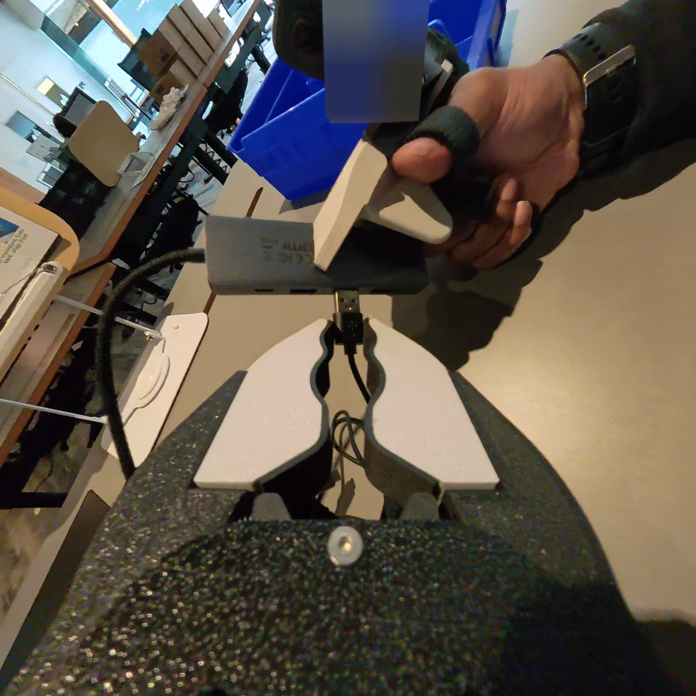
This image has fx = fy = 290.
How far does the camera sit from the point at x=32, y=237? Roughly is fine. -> 37 centimeters
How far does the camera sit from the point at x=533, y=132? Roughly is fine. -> 15 centimeters
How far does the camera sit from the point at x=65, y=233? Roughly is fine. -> 40 centimeters
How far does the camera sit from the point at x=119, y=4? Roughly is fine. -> 488 centimeters
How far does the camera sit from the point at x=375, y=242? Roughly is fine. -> 15 centimeters
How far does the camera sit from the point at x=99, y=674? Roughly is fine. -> 4 centimeters
